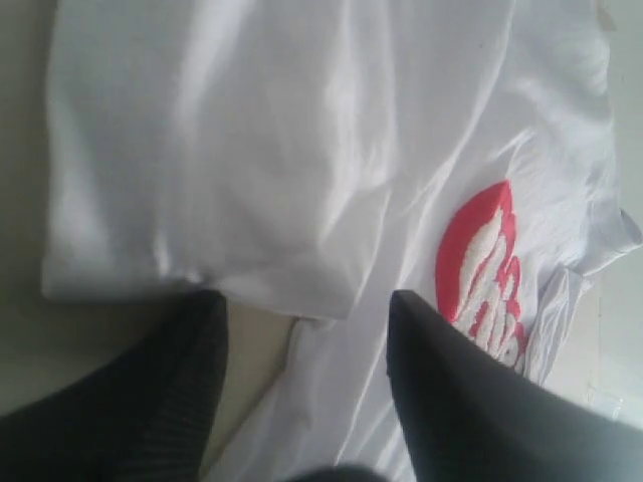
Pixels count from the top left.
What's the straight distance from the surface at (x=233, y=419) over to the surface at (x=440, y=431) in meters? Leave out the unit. 0.073
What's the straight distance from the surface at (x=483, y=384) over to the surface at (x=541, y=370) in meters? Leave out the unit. 0.382
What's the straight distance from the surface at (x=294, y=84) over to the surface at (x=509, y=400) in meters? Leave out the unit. 0.072
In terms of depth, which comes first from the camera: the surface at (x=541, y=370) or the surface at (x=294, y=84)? surface at (x=294, y=84)
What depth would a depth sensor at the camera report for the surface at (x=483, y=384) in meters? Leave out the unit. 0.074
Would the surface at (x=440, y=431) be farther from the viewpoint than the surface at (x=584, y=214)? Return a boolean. false
